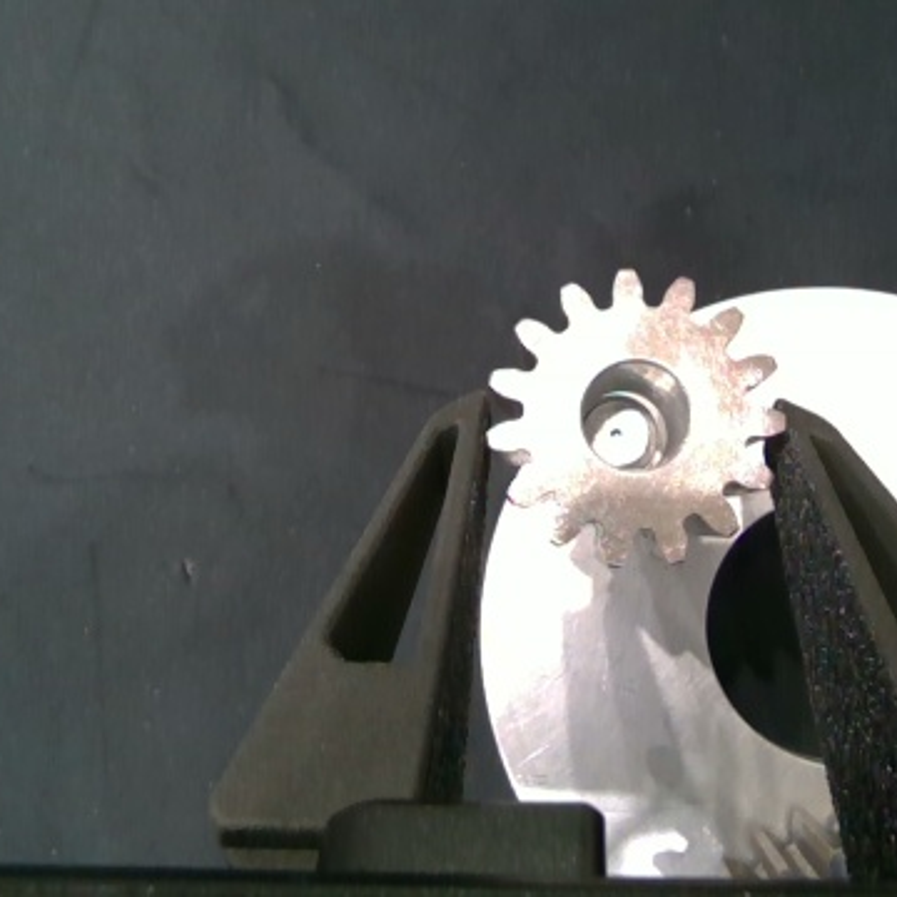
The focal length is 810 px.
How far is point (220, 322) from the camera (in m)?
0.18
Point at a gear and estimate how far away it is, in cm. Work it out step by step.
Position in the image: (624, 360)
Endpoints: (514, 418), (781, 418)
Size in the image = 781 − 514 = 267 px
True size ≈ 3.6 cm
Depth = focal length × true size ÷ size in the image = 810 × 3.6 ÷ 267 = 10.9 cm
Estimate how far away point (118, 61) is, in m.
0.19
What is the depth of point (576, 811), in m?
0.06
